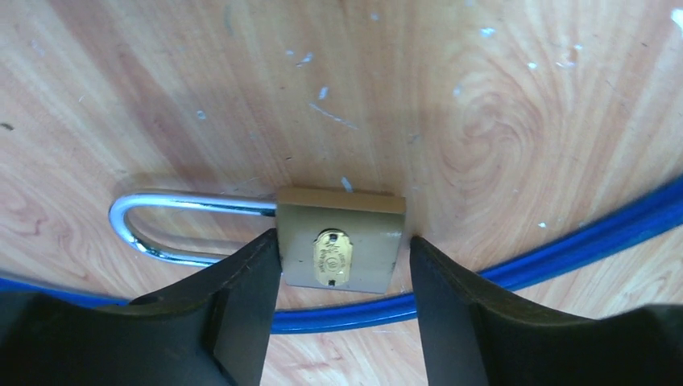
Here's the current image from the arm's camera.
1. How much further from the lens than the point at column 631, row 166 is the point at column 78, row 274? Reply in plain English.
From the camera, the point at column 78, row 274 is more distant than the point at column 631, row 166 by 7.9 cm.
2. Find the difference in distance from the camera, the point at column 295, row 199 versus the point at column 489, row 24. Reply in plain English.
Taking the point at column 489, row 24 as the reference, the point at column 295, row 199 is farther away by 4.1 cm.
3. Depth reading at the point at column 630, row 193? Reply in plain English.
In this image, the depth of the point at column 630, row 193 is roughly 12.1 cm.
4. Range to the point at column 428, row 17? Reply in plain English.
Seen from the camera, the point at column 428, row 17 lies at a depth of 8.4 cm.
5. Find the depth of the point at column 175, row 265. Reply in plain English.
The range from the camera to the point at column 175, row 265 is 17.8 cm.
